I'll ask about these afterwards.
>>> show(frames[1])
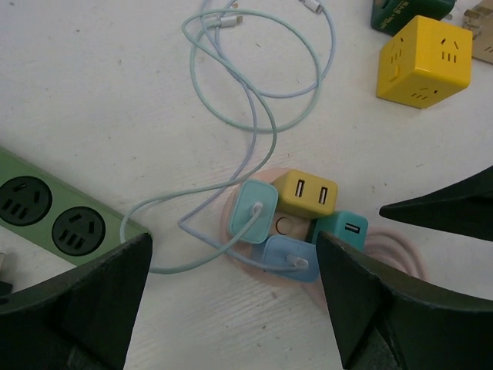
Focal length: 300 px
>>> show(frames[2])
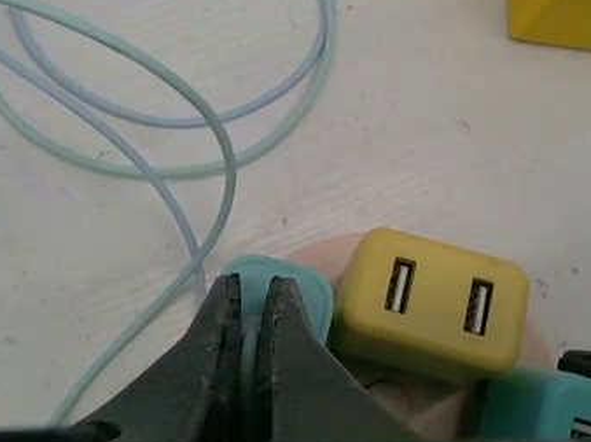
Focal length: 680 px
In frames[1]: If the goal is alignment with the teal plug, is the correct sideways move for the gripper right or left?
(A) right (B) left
A
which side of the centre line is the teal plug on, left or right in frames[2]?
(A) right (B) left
A
